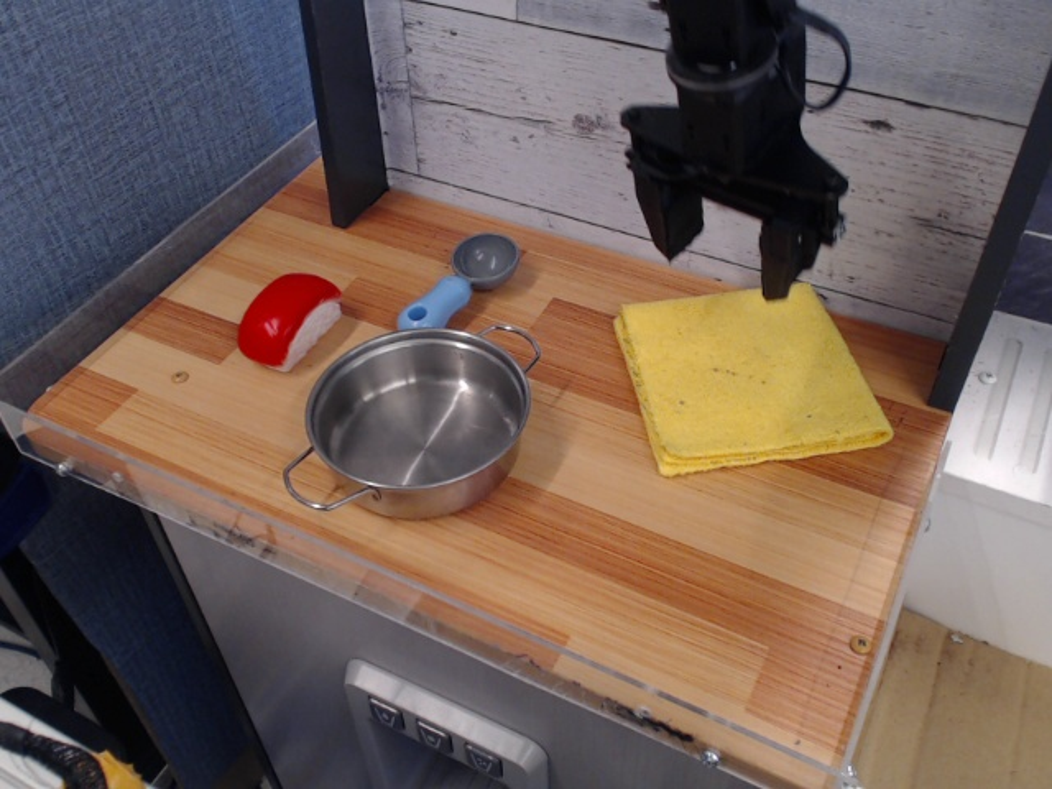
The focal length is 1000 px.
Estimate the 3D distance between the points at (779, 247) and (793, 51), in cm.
7.3
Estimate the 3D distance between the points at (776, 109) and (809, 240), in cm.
5.2
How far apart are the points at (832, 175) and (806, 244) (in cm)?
3.2
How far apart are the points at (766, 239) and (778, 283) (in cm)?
2.5
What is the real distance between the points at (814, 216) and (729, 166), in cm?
3.9
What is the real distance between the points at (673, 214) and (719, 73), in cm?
9.4
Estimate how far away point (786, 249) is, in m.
0.391
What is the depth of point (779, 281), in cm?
41.1
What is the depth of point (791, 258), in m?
0.395
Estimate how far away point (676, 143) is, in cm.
40.2
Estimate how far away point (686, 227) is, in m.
0.454
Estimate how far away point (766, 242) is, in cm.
39.7
